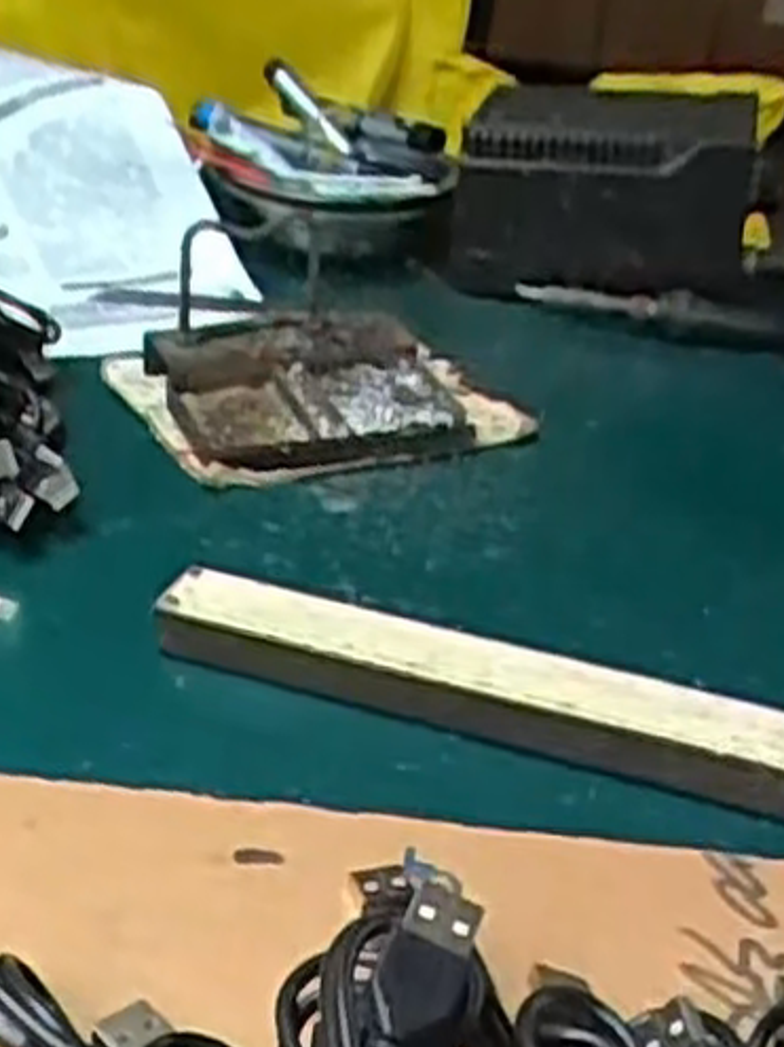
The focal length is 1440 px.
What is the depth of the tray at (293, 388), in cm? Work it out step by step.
Endpoints: (102, 364), (536, 435)
Physical size ≈ 18.2 cm
Apparent size = √((536 − 102)² + (435 − 364)²) = 440 px
Distance from the camera = focal length × physical size ÷ apparent size = 1440 × 18.2 ÷ 440 = 59.6 cm
